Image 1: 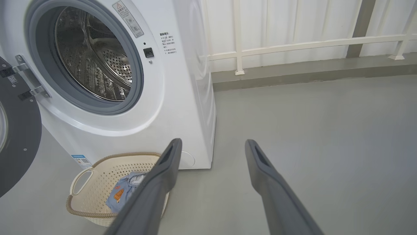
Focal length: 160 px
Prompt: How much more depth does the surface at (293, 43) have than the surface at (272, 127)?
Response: about 0.289 m

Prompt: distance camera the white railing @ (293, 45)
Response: about 1.015 m

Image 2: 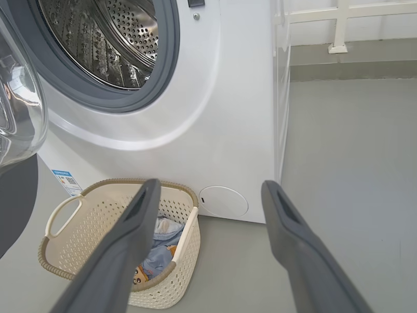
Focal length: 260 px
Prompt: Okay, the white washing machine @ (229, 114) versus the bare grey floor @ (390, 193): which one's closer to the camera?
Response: the white washing machine

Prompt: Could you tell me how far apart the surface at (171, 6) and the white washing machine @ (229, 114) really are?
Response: about 0.165 m

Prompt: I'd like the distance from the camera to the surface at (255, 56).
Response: about 0.309 m

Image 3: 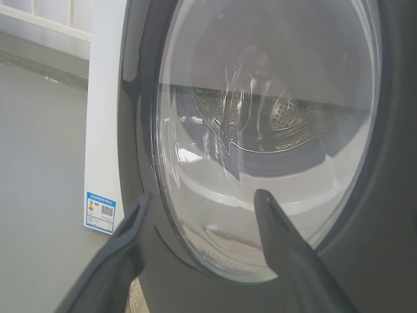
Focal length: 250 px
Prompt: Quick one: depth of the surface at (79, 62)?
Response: about 1.273 m

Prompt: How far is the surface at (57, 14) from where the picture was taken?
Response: about 1.111 m

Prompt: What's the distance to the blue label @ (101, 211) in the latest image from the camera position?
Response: about 0.562 m

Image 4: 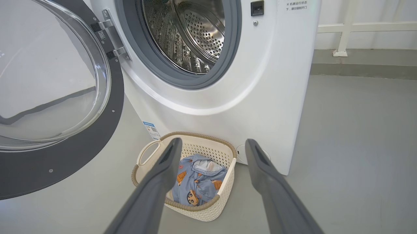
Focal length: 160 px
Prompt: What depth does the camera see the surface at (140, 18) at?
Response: about 0.413 m

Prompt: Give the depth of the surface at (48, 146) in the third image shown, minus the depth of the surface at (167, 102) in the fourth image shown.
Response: 0.314 m

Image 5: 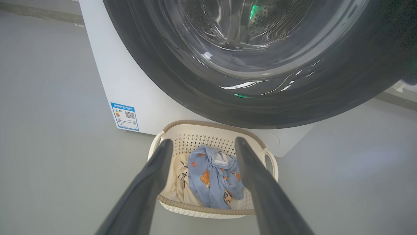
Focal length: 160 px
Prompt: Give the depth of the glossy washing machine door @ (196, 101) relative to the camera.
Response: about 0.366 m

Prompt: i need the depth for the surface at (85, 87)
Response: about 0.636 m

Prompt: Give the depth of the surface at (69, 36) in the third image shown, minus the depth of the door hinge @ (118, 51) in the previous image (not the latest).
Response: 0.771 m

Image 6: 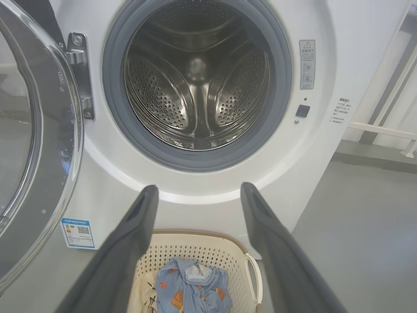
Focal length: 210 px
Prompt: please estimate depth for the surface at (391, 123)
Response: about 1.249 m

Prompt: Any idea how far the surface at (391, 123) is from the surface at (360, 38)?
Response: about 1.238 m

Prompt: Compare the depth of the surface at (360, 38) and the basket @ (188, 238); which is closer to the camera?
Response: the surface at (360, 38)

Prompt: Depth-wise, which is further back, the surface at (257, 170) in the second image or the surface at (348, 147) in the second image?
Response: the surface at (348, 147) in the second image

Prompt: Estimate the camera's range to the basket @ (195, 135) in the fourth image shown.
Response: about 0.524 m

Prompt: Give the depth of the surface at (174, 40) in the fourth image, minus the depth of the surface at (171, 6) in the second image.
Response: 0.203 m

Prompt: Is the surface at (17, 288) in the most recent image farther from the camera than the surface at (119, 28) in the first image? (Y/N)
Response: Y

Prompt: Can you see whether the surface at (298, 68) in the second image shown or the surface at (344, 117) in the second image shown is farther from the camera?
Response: the surface at (298, 68) in the second image shown

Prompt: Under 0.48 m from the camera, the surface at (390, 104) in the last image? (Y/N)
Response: N

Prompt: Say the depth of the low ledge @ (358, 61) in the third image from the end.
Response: about 0.774 m

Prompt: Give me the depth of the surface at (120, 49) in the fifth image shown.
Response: about 0.328 m

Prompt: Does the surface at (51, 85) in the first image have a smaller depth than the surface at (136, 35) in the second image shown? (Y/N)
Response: Y

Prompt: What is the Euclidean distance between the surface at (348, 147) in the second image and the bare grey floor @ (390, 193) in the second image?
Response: about 0.170 m

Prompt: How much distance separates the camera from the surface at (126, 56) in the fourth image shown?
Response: about 0.461 m

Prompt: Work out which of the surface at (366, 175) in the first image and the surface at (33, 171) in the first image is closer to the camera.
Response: the surface at (366, 175) in the first image

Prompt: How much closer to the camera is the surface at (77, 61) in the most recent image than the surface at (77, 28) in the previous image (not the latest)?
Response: 0.671 m

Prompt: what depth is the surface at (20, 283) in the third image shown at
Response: about 0.479 m

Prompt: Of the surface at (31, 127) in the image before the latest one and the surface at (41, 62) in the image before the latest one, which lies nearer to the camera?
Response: the surface at (31, 127) in the image before the latest one

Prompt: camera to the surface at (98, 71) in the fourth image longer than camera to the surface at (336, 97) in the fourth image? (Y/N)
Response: N

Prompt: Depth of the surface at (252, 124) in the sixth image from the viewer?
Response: about 0.431 m

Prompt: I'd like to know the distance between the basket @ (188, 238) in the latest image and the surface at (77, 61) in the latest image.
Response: about 0.432 m

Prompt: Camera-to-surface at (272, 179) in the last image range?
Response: about 0.469 m

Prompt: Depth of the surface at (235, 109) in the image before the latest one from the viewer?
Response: about 0.368 m

